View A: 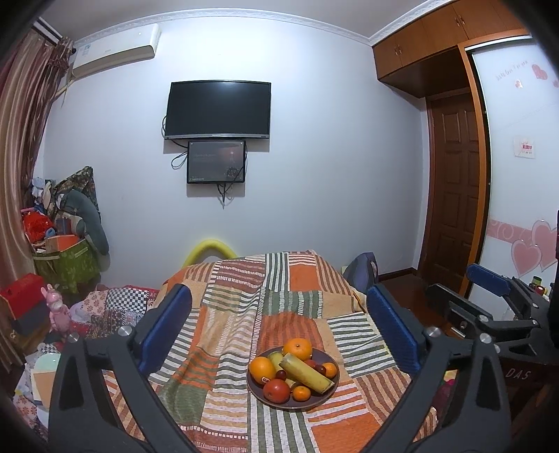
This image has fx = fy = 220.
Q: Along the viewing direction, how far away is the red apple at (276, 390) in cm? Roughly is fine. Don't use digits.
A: Thirty centimetres
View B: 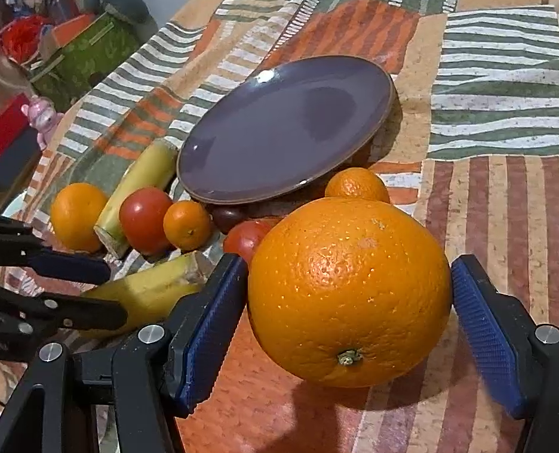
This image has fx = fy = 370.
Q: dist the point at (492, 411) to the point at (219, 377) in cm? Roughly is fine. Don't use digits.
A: Twelve centimetres
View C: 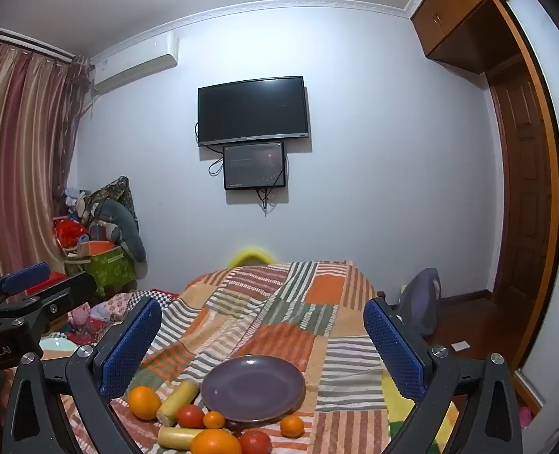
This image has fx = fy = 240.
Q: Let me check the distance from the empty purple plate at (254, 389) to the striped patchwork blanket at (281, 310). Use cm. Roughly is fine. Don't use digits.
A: Thirty-one centimetres
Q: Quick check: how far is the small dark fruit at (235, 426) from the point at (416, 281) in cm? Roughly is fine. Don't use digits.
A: One hundred fifty centimetres
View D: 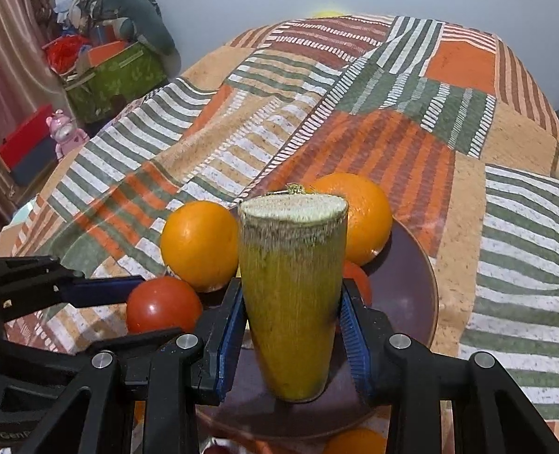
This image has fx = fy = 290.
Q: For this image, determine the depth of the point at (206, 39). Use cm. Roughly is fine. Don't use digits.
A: One hundred twenty-three centimetres
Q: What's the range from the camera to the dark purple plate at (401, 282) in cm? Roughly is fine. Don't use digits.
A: Eighteen centimetres
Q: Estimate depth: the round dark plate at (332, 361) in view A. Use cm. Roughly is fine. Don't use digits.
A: Thirty-nine centimetres
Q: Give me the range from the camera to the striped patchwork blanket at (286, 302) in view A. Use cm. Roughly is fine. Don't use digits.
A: Sixty-six centimetres
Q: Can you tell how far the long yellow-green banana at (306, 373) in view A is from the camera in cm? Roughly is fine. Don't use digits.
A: Thirty-two centimetres
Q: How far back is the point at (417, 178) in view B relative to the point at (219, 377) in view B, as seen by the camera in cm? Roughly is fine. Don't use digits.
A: Five centimetres
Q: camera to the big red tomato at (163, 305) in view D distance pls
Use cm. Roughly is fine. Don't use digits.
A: Fourteen centimetres
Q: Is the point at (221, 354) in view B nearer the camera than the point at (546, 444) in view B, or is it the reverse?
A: The point at (546, 444) in view B
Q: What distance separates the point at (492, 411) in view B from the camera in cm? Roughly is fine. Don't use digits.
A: Twelve centimetres
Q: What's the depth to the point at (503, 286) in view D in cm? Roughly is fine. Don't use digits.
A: Sixteen centimetres
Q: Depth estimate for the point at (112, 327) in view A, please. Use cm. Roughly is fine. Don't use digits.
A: Sixty-three centimetres
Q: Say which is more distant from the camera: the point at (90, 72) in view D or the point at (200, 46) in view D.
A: The point at (200, 46) in view D
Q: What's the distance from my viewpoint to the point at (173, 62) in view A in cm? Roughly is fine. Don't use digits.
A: One hundred thirteen centimetres
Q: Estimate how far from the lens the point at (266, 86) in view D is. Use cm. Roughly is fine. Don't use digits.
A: Forty centimetres
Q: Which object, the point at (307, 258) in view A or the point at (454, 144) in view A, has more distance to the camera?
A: The point at (454, 144) in view A
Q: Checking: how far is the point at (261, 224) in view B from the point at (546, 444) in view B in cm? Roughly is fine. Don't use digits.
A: Seventeen centimetres
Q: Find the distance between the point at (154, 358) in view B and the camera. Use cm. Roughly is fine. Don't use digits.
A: Eight centimetres
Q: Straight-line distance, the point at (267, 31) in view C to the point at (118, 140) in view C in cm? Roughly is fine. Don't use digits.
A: One hundred forty-seven centimetres
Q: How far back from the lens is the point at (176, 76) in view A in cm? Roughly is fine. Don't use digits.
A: One hundred sixteen centimetres
